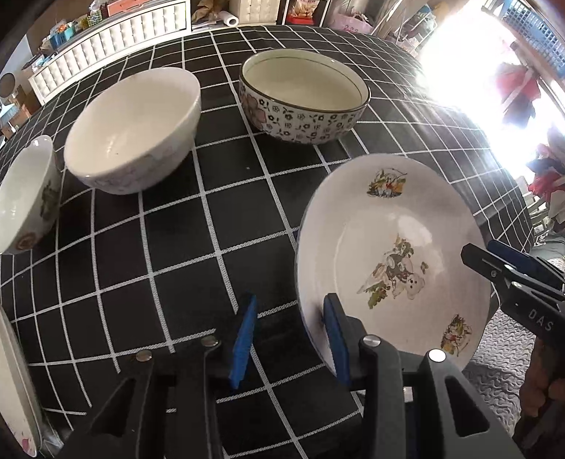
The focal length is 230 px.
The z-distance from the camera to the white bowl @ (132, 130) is 15 cm.
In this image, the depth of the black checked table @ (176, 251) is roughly 14 cm.
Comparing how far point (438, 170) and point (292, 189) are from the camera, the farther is point (438, 170).
